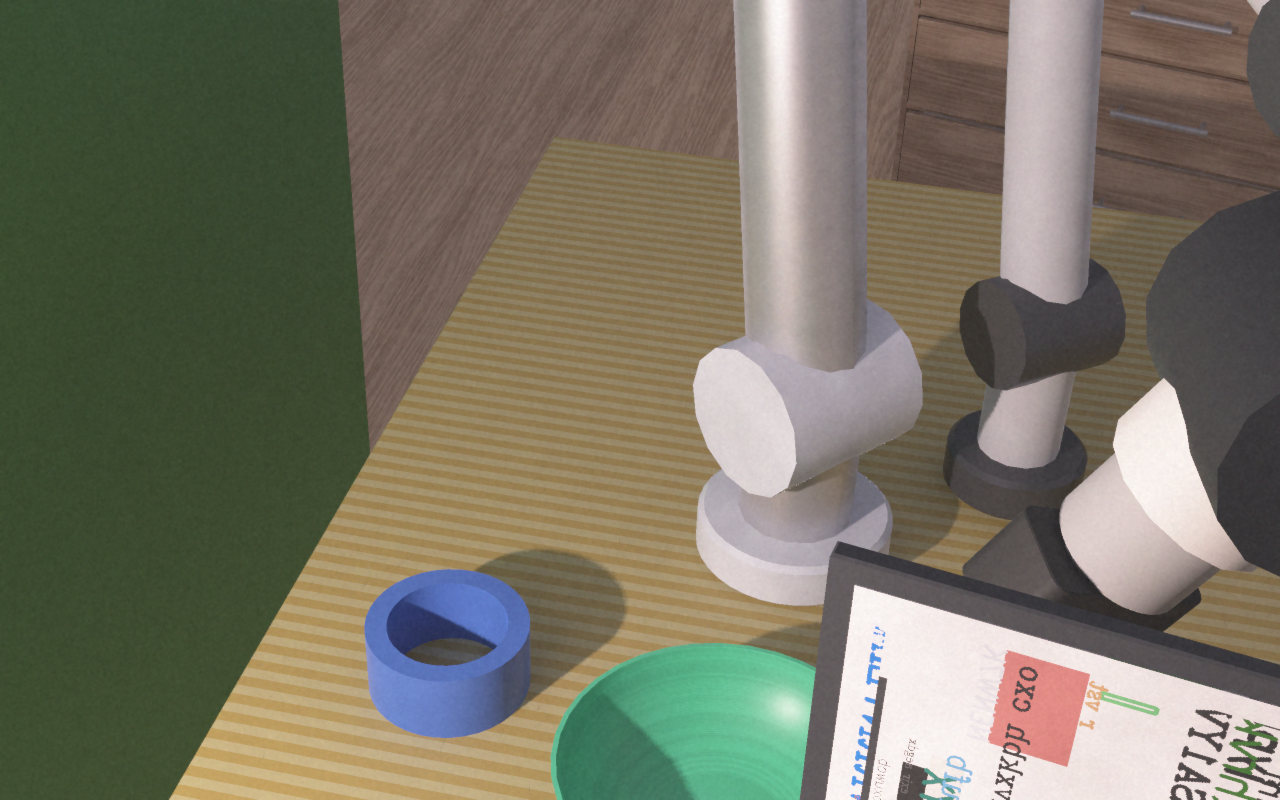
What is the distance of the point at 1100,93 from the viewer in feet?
8.50

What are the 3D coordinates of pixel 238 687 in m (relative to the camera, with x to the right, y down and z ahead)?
(-0.255, 0.182, 1.115)

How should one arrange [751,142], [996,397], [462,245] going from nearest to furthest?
1. [751,142]
2. [996,397]
3. [462,245]

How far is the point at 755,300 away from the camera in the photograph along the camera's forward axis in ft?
3.66

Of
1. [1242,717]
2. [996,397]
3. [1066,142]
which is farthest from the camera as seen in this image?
[996,397]

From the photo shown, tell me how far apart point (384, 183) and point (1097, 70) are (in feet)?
7.02

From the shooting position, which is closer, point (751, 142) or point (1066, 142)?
point (751, 142)

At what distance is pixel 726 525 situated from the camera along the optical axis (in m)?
1.21

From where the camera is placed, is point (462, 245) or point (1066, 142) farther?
point (462, 245)

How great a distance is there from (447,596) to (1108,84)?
69.19 inches

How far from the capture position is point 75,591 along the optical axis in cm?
137.1

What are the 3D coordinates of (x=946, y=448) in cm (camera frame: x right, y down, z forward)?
(22.7, 3.6, 130.5)

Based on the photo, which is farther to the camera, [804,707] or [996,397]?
[996,397]

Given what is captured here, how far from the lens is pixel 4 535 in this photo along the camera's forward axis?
125.0 centimetres

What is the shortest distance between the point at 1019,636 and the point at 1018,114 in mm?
694

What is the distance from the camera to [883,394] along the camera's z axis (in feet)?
3.74

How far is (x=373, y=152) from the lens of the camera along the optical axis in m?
3.24

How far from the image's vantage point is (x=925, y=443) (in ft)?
4.43

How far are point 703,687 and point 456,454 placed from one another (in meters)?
0.33

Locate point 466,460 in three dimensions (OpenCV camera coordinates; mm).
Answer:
(-130, 45, 1316)

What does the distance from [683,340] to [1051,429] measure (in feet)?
1.10

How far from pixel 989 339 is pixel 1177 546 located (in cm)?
53.5

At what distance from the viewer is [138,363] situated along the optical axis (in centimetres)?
142.0
